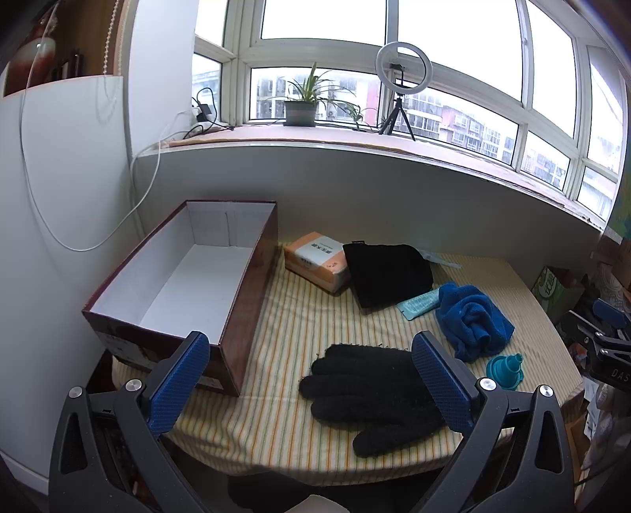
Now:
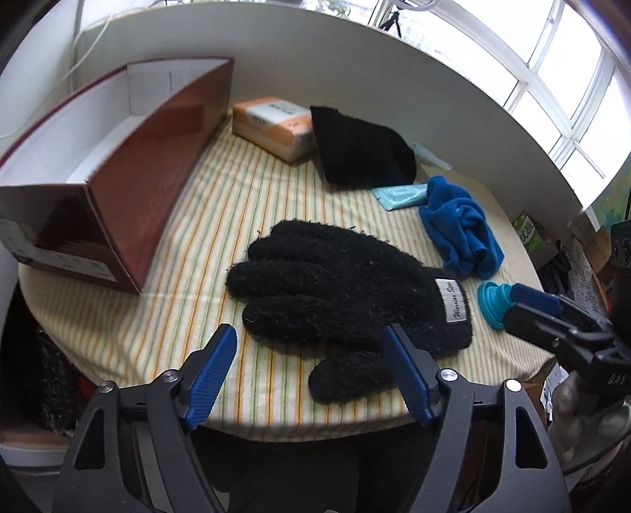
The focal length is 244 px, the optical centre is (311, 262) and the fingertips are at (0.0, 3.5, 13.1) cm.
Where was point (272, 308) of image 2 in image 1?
[329, 404]
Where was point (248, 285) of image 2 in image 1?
[314, 391]
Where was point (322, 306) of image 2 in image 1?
[360, 401]
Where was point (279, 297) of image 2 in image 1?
[333, 397]
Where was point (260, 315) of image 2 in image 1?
[322, 408]
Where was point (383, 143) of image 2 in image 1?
[403, 261]
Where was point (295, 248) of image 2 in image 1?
[342, 365]
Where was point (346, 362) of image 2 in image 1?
[376, 432]
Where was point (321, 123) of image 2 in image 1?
[353, 261]
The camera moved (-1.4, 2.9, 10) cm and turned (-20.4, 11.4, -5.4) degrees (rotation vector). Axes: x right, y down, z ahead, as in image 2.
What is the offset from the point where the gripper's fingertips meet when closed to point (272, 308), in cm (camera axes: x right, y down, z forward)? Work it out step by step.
In image 1: (329, 404)
Lens distortion: too large to triangulate
Estimated depth ≈ 14.2 cm
Right of the camera = (x − centre x) × depth / focal length = (272 − 311) × 14.2 / 244 = -2.3 cm
Down from the camera = (y − centre y) × depth / focal length = (308 − 262) × 14.2 / 244 = 2.7 cm
From the fingertips = (right, down, depth) − fingertips = (-2.3, 2.7, 14.2) − (0.0, 3.5, 13.1) = (-2.3, -0.8, 1.1) cm
Is that point where the fingertips would close? maybe
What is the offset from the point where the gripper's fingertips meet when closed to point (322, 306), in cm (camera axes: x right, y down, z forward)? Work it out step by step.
In image 1: (360, 401)
Lens distortion: too large to triangulate
Estimated depth ≈ 14.4 cm
Right of the camera = (x − centre x) × depth / focal length = (322 − 311) × 14.4 / 244 = 0.6 cm
Down from the camera = (y − centre y) × depth / focal length = (306 − 262) × 14.4 / 244 = 2.6 cm
From the fingertips = (right, down, depth) − fingertips = (0.6, 2.6, 14.4) − (0.0, 3.5, 13.1) = (0.6, -0.9, 1.3) cm
Is that point where the fingertips would close? no
